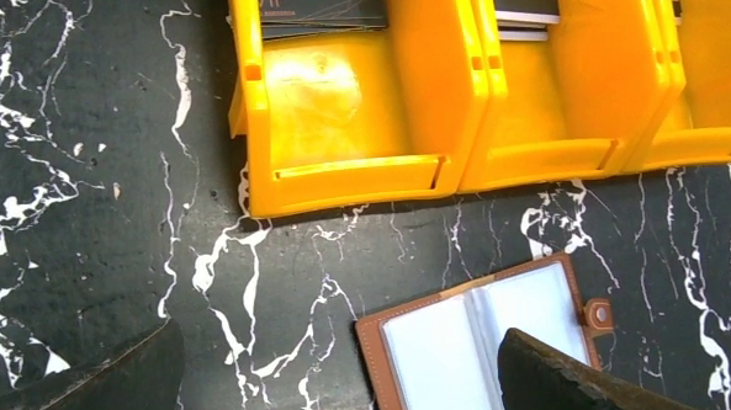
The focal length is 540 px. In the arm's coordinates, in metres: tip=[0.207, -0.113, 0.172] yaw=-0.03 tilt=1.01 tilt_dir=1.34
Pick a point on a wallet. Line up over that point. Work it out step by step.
Wallet: pixel (429, 341)
Going straight down, the gripper lands at: (254, 331)
Gap right in the picture ≈ 0.102 m
Gap up in the picture ≈ -0.006 m
Picture right, in the arm's axes = (cos(yaw), sin(yaw)) = (cos(-0.03), sin(-0.03)) = (1.000, -0.030)
Picture up, in the arm's axes = (-sin(yaw), cos(yaw)) = (0.030, 1.000)
Move = gap right × picture right + gap up × picture up = 0.102 × (1.000, -0.030) + (-0.006) × (0.030, 1.000) = (0.102, -0.009) m
Goal = tip + move = (0.207, -0.113) + (0.102, -0.009) = (0.309, -0.122) m
Distance to move = √(0.102² + (-0.009)²) = 0.102 m
Lined up before the move (within 0.02 m)? 0.102 ≥ 0.02, so no
